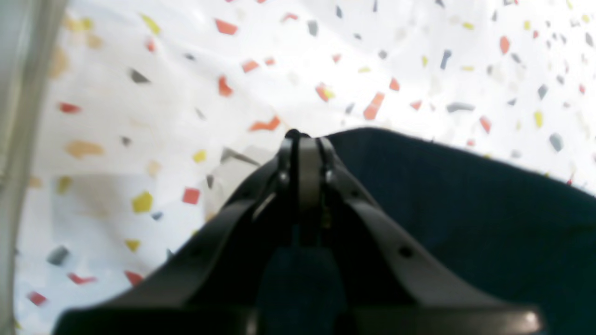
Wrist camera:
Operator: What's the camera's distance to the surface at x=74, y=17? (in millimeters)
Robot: 140 mm
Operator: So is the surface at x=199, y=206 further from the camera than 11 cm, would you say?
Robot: yes
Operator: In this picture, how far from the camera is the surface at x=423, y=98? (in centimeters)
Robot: 17.7 cm
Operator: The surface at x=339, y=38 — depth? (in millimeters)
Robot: 167 mm
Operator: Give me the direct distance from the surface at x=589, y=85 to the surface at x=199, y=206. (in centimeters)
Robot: 31.7 cm
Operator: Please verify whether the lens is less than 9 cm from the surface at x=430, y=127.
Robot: no
